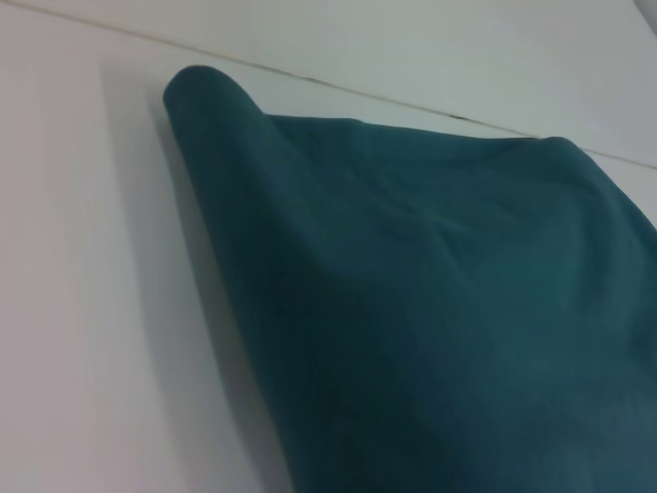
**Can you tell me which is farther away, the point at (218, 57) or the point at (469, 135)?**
point at (469, 135)

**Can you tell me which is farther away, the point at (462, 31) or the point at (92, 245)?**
point at (462, 31)

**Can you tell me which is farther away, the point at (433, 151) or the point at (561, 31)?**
point at (561, 31)

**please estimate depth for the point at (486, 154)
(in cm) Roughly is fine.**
37

